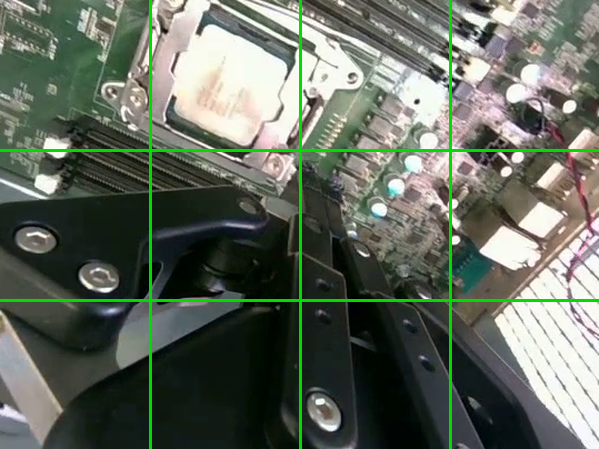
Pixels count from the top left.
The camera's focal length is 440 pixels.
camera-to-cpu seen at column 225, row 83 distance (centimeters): 18.9
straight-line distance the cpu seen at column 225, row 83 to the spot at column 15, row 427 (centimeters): 14.7
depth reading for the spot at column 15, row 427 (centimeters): 13.1
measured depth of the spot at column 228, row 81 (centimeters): 18.8
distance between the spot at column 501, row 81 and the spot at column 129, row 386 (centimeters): 20.0
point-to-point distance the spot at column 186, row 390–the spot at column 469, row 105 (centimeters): 18.7
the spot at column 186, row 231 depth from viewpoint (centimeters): 9.3
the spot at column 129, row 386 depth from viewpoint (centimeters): 6.0
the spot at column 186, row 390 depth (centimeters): 6.3
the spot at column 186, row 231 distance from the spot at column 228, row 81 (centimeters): 11.4
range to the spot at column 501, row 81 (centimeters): 20.0
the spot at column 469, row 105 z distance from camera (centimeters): 20.5
